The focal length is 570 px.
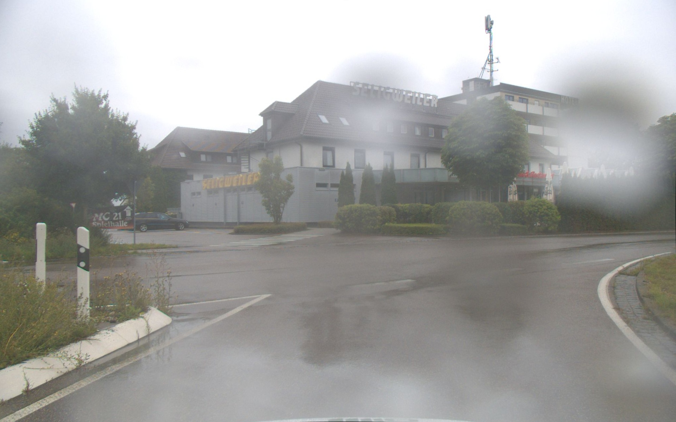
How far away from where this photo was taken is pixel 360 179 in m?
41.0

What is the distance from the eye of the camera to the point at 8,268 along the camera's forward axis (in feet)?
18.3

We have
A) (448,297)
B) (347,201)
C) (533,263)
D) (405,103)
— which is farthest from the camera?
(405,103)

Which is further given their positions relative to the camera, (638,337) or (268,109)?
(268,109)

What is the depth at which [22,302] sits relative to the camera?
18.9 ft

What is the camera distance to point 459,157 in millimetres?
32487

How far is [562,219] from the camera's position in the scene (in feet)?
95.5

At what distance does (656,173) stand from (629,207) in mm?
2653

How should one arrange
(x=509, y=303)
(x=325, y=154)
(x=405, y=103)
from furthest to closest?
(x=405, y=103), (x=325, y=154), (x=509, y=303)

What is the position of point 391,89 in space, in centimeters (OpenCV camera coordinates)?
(456, -1081, 5435)

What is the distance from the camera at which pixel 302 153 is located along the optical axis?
44.0 meters

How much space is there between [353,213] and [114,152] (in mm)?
11872

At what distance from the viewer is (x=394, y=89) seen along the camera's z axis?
2135 inches

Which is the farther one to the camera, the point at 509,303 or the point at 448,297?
the point at 448,297

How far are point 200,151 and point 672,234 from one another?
68.9m

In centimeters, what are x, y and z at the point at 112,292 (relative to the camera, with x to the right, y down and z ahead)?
(-282, 99, 694)

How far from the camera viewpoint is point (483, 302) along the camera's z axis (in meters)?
8.73

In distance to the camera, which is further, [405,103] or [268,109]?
[405,103]

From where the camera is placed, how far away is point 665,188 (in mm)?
31101

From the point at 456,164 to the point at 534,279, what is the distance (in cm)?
2273

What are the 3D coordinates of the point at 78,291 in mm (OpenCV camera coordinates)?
(-3135, 949, 6716)

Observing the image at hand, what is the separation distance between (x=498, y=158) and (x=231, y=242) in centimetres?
1546

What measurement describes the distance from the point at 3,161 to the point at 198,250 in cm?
1586
